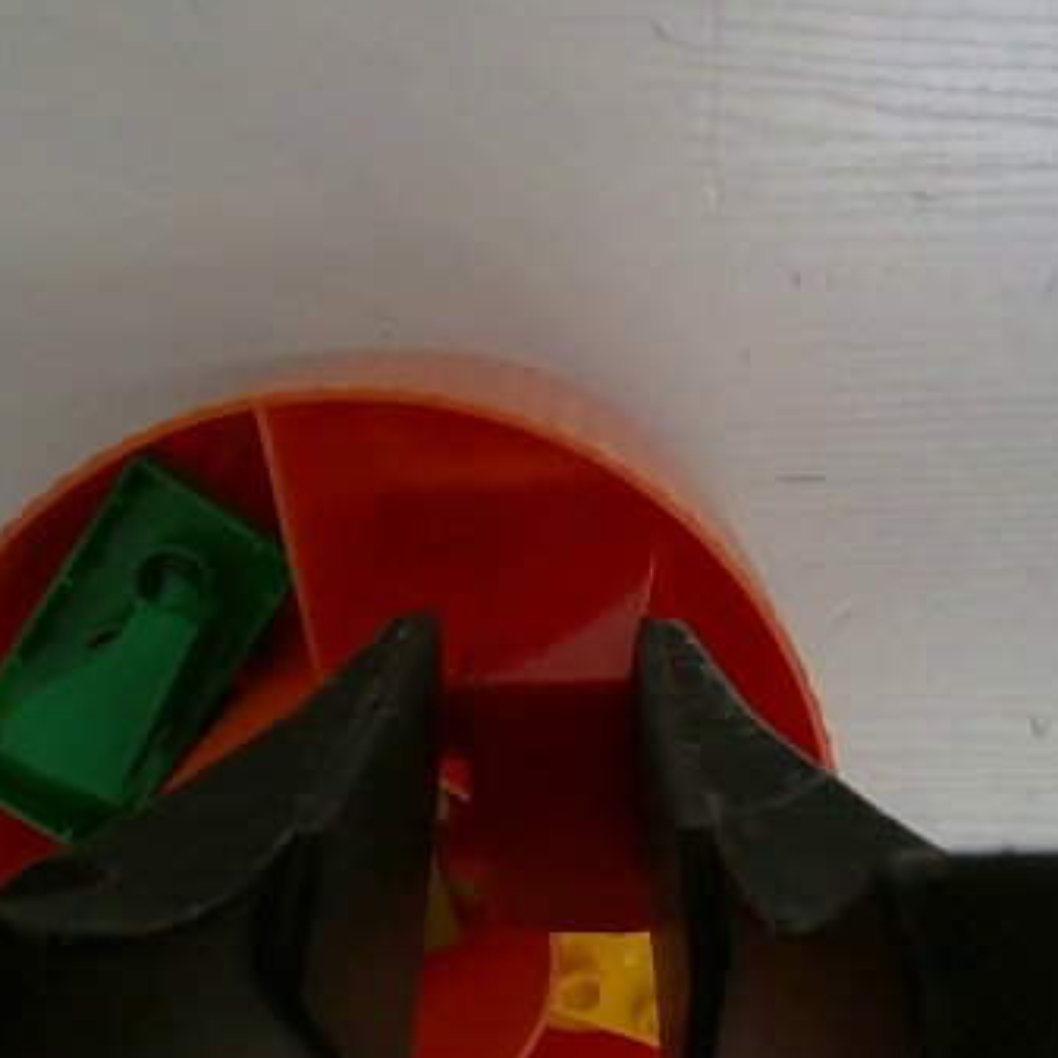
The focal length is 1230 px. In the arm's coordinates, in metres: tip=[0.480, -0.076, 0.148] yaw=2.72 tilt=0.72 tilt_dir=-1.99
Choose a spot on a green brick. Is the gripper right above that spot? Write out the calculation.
Green brick: pixel (120, 651)
Going straight down, the gripper lands at: (535, 644)
Error right in the image ≈ -0.064 m
Error up in the image ≈ -0.010 m
Image right, in the arm's axes = (cos(yaw), sin(yaw)) = (cos(2.72), sin(2.72)) = (-0.912, 0.409)
Image up, in the arm's axes = (-sin(yaw), cos(yaw)) = (-0.409, -0.912)
Move = error right · image right + error up · image up = -0.064 · (-0.912, 0.409) + (-0.010) · (-0.409, -0.912) = (0.062, -0.017) m
Goal = tip + move = (0.480, -0.076) + (0.062, -0.017) = (0.542, -0.093) m
Length of the move = √(0.062² + (-0.017)²) = 0.064 m
Lined up (within 0.02 m)? 0.064 ≥ 0.02, so no
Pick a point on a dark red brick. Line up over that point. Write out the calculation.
Dark red brick: pixel (547, 808)
Going straight down, the gripper lands at: (535, 644)
Error right in the image ≈ 0.002 m
Error up in the image ≈ -0.012 m
Image right, in the arm's axes = (cos(yaw), sin(yaw)) = (cos(2.72), sin(2.72)) = (-0.912, 0.409)
Image up, in the arm's axes = (-sin(yaw), cos(yaw)) = (-0.409, -0.912)
Move = error right · image right + error up · image up = 0.002 · (-0.912, 0.409) + (-0.012) · (-0.409, -0.912) = (0.003, 0.012) m
Goal = tip + move = (0.480, -0.076) + (0.003, 0.012) = (0.483, -0.064) m
Length of the move = √(0.003² + 0.012²) = 0.012 m
Already lined up (within 0.02 m)? 0.012 < 0.02, so yes
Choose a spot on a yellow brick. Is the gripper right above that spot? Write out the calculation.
Yellow brick: pixel (607, 987)
Going straight down, the gripper lands at: (535, 644)
Error right in the image ≈ 0.010 m
Error up in the image ≈ -0.076 m
Image right, in the arm's axes = (cos(yaw), sin(yaw)) = (cos(2.72), sin(2.72)) = (-0.912, 0.409)
Image up, in the arm's axes = (-sin(yaw), cos(yaw)) = (-0.409, -0.912)
Move = error right · image right + error up · image up = 0.010 · (-0.912, 0.409) + (-0.076) · (-0.409, -0.912) = (0.022, 0.073) m
Goal = tip + move = (0.480, -0.076) + (0.022, 0.073) = (0.502, -0.003) m
Length of the move = √(0.022² + 0.073²) = 0.076 m
Lined up (within 0.02 m)? 0.076 ≥ 0.02, so no
